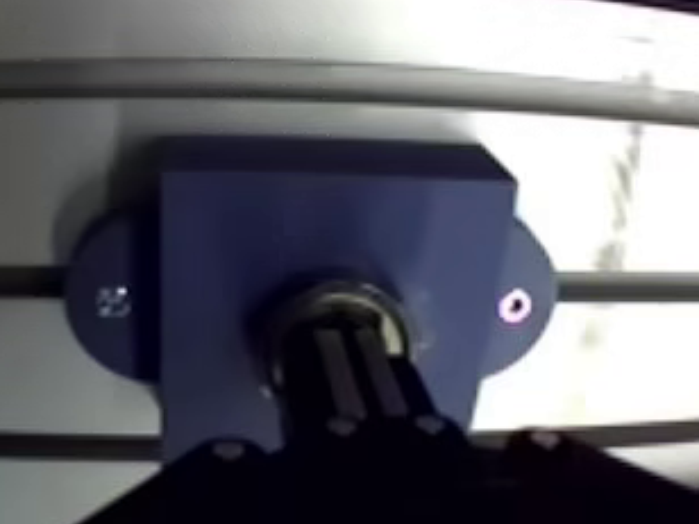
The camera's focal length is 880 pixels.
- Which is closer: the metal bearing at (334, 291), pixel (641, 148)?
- the metal bearing at (334, 291)
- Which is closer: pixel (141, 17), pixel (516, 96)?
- pixel (141, 17)
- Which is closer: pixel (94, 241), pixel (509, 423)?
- pixel (94, 241)
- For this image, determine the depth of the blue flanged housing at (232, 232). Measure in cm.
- 17.5 cm
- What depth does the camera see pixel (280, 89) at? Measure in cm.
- 19.4 cm
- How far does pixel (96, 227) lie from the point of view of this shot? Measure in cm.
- 19.0 cm
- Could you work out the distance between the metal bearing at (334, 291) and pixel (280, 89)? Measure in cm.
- 4.8 cm
